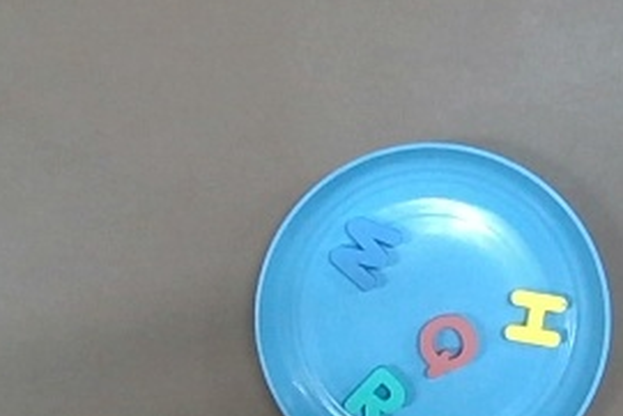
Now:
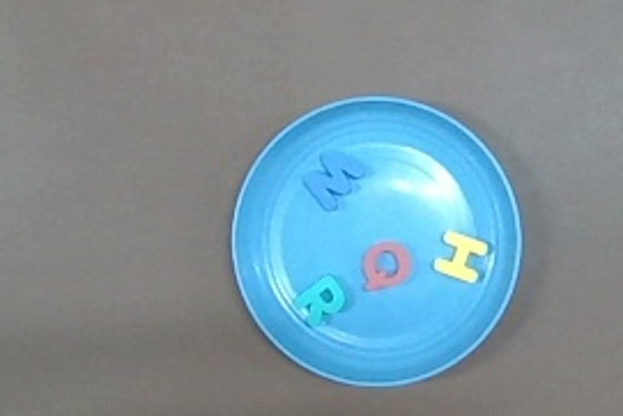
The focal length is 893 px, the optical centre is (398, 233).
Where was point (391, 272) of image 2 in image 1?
[455, 350]
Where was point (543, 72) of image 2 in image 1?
[595, 78]
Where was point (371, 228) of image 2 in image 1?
[421, 302]
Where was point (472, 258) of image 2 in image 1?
[549, 317]
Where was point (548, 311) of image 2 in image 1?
out of view
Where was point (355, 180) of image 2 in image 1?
[391, 248]
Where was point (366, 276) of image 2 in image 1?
[426, 361]
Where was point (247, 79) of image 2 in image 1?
[240, 149]
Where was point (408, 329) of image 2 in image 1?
[486, 415]
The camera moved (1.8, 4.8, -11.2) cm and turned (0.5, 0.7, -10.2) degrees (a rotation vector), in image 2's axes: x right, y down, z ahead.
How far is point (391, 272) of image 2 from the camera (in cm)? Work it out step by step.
In image 1: (455, 350)
Lens distortion: small
With the camera's turn undone = (455, 350) rotated by (-0.5, -0.7, 10.2) degrees = (422, 365)
Disparity in y = 365 - 272 = 93 px
Pixels from centre = 365 - 233 = 132 px
Depth = (focal length · move down - pixels from centre · move ahead) / disparity = (893 · 4.8 - 132 · (-11.2)) / 93 = (4286.4 - (-1478.4)) / 93 = 5764.8 / 93 = 62.0 cm
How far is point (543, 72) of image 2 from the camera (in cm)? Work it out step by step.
In image 1: (595, 78)
Lens distortion: small
With the camera's turn undone = (595, 78) rotated by (-0.5, -0.7, 10.2) degrees = (607, 123)
Disparity in x = 607 - 543 = 64 px
Pixels from centre = 607 - 398 = 209 px
Depth = (focal length · move right - pixels from centre · move ahead) / disparity = (893 · 1.8 - 209 · (-11.2)) / 64 = (1607.4 - (-2340.8)) / 64 = 3948.2 / 64 = 61.7 cm
